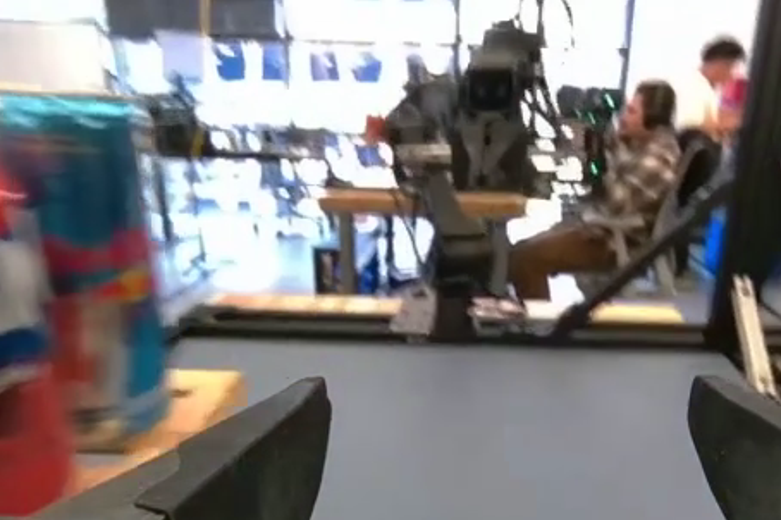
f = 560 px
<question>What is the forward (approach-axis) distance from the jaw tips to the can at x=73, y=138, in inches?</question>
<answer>3.9</answer>
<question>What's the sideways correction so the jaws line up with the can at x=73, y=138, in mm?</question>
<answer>142 left</answer>
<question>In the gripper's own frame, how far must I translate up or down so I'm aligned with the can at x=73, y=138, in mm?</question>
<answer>46 up</answer>
